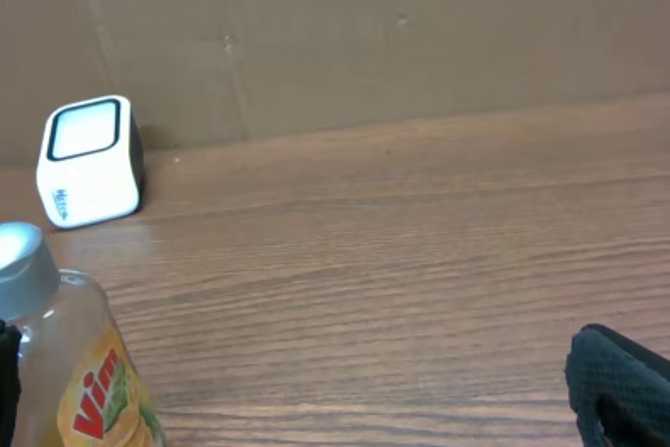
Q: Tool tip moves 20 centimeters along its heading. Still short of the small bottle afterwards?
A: no
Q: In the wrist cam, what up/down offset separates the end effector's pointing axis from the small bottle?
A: down 11.2 centimeters
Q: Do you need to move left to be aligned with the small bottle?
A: yes
